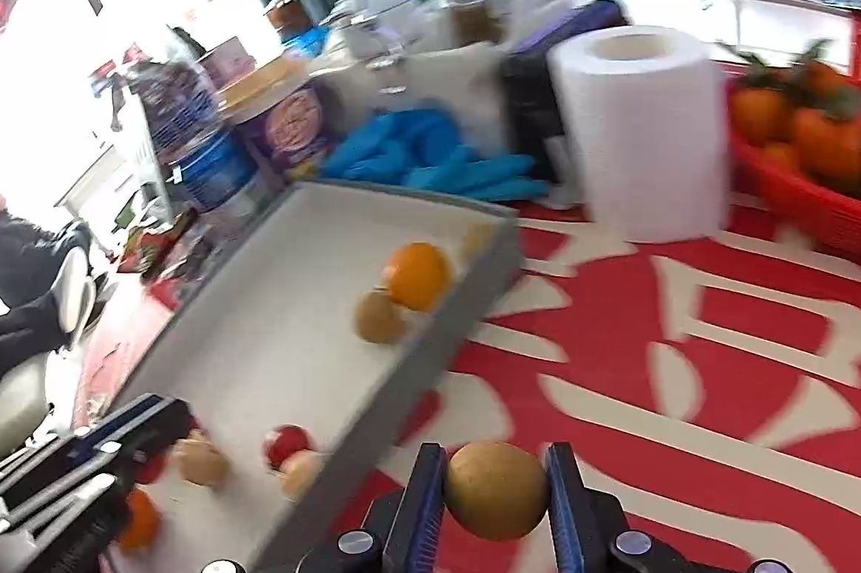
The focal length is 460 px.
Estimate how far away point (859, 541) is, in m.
0.117
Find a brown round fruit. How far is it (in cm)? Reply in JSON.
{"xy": [497, 488], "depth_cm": 10.3}
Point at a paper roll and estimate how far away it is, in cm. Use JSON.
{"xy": [640, 95], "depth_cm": 16.7}
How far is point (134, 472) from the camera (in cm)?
13.1
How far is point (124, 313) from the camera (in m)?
0.474
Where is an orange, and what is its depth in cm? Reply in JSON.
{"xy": [414, 275], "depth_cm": 22.4}
